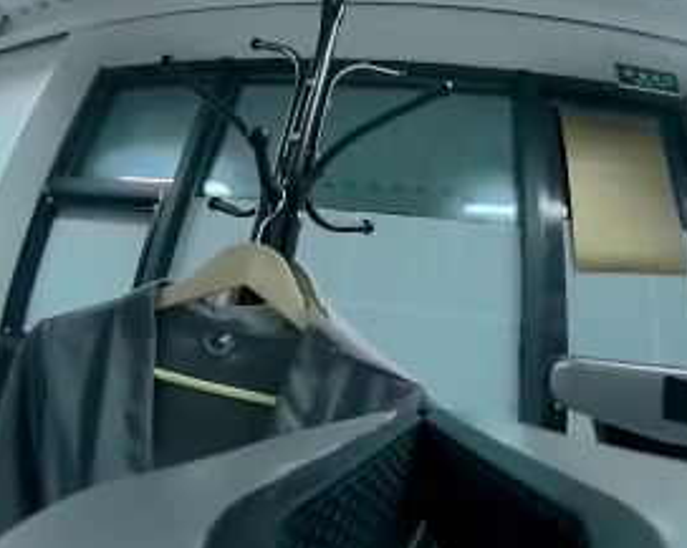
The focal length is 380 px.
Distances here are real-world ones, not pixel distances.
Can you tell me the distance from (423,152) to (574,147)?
2.405 feet

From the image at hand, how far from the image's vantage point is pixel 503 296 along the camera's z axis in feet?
4.762

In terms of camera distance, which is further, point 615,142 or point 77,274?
point 77,274

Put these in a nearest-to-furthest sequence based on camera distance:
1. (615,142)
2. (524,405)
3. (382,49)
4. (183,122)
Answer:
(524,405) < (615,142) < (382,49) < (183,122)

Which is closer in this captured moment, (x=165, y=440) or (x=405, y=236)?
(x=165, y=440)

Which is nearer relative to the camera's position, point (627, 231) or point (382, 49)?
point (627, 231)

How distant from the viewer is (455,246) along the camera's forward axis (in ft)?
5.062

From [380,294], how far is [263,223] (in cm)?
114.2

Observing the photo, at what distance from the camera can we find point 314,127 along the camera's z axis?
1.606 ft

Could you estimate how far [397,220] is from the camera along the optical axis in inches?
63.88

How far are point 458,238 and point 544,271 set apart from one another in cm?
38.6

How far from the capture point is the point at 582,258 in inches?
54.49

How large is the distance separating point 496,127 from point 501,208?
0.447m

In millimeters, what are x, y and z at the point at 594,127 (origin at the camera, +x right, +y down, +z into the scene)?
(1209, -713, 1511)

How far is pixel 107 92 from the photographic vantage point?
87.10 inches

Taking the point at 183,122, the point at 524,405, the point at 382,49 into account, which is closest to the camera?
the point at 524,405

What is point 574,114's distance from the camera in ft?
5.074

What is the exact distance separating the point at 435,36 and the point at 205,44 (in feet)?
4.130

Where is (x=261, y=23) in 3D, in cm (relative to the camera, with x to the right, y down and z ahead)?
(-46.0, -123.5, 171.2)

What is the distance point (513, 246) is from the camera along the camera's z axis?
4.898 feet

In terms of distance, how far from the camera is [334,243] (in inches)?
64.96

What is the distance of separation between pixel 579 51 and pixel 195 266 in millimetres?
2099

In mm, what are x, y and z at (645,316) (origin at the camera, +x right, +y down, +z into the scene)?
(1236, 213, 1282)
